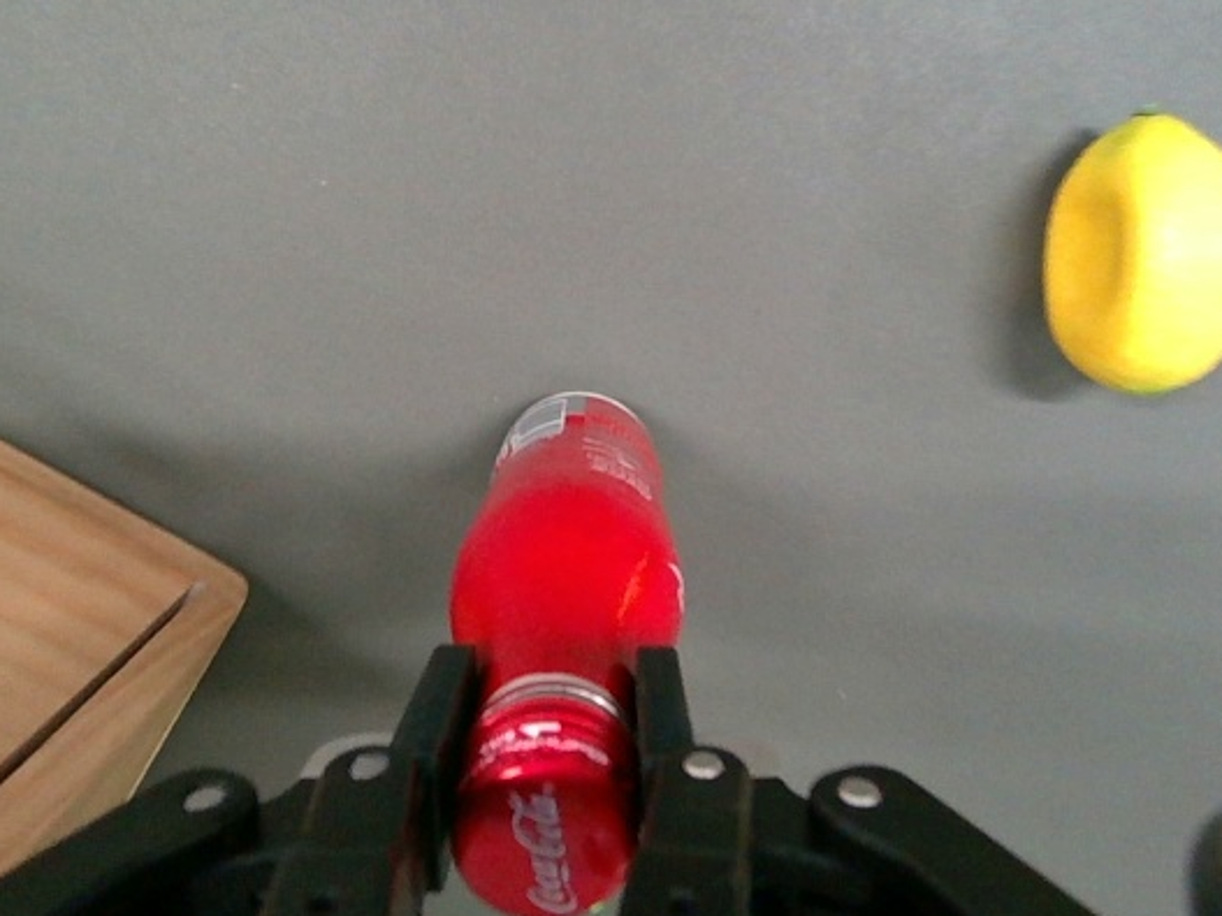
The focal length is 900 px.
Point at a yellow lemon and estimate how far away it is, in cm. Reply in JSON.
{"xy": [1151, 253], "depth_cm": 25.7}
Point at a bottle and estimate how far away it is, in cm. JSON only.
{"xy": [555, 553], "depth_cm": 17.0}
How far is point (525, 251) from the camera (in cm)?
29.7
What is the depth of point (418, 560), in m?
0.320
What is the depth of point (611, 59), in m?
0.285
